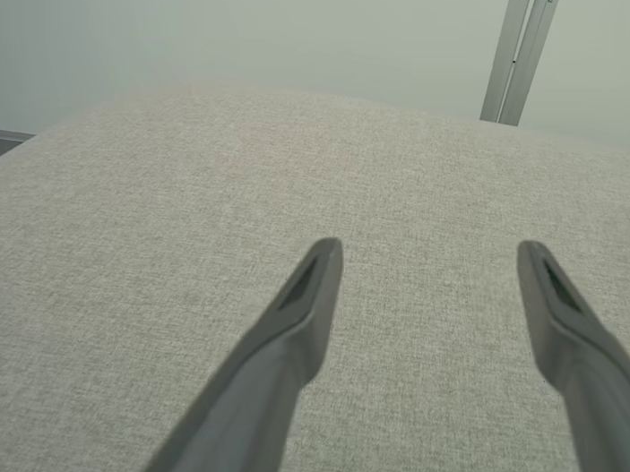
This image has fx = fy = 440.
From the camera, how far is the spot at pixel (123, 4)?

0.83 m

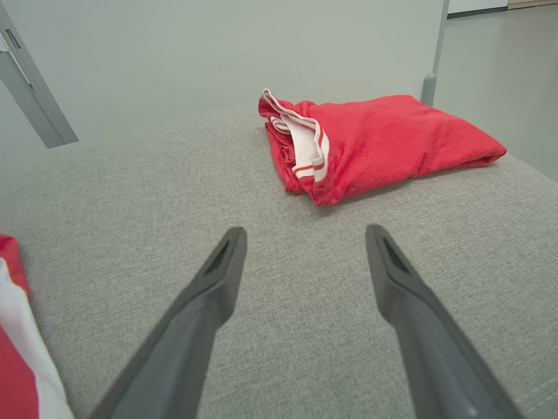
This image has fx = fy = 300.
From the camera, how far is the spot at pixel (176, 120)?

0.44 m

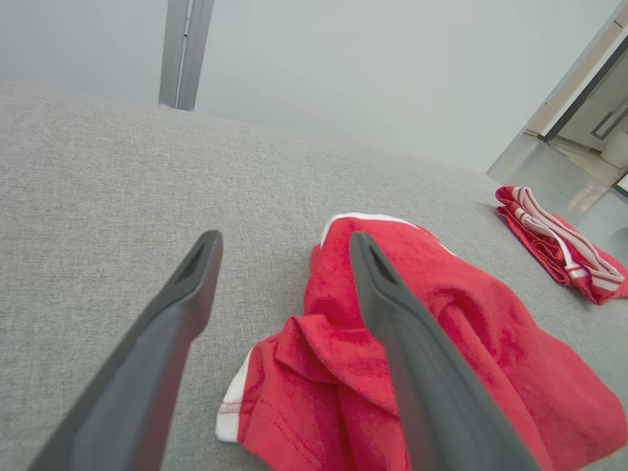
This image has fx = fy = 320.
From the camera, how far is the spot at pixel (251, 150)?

0.34 m

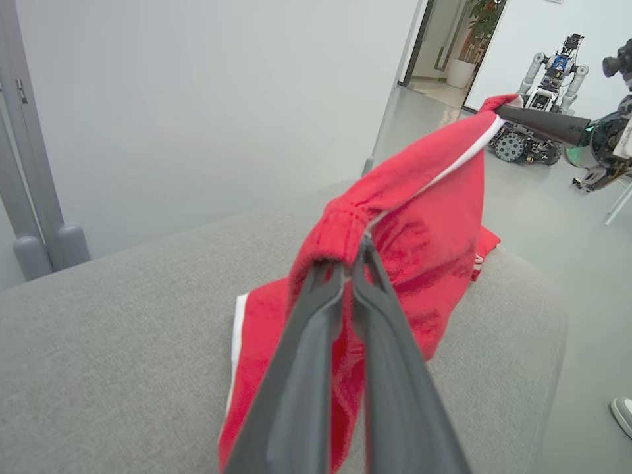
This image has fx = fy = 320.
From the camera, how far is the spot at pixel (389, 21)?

0.90 m

